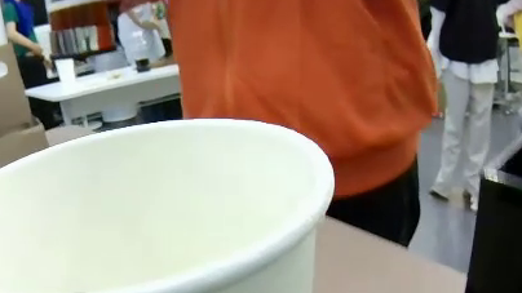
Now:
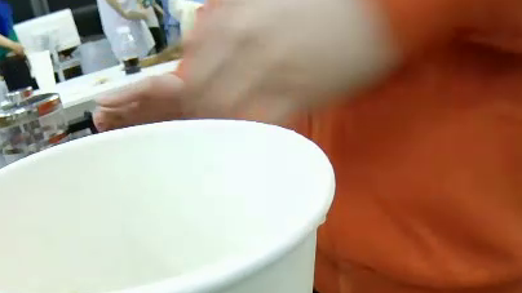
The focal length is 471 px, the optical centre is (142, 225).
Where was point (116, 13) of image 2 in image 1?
[132, 21]
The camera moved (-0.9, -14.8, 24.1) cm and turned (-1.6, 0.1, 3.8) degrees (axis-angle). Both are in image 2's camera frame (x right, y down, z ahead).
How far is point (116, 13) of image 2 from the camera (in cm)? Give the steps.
Match in image 1: (132, 21)
Lens distortion: too large to triangulate
Depth by eye ≈ 275.6 cm
